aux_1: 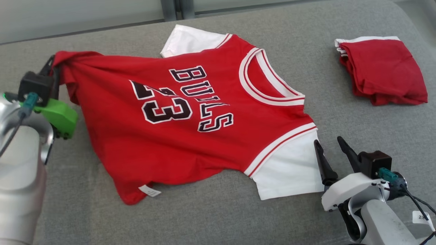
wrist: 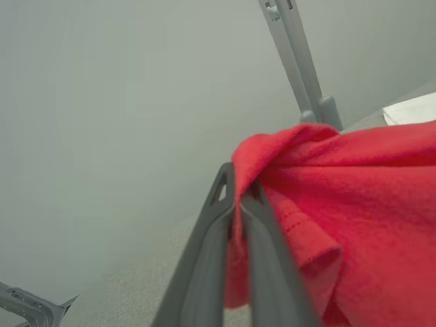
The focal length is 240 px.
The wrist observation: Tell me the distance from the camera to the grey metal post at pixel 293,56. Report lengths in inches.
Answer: 20.4 inches
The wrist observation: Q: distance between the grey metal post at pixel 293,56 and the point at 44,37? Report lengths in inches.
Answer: 19.2 inches
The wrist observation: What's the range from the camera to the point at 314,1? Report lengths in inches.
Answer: 18.4 inches
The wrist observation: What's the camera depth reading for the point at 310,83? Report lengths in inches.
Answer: 22.2 inches
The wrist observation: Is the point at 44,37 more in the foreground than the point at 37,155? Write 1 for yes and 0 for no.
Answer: 1
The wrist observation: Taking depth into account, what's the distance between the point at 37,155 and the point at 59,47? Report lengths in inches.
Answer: 9.5 inches
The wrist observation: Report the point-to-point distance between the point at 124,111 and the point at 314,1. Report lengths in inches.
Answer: 18.1 inches
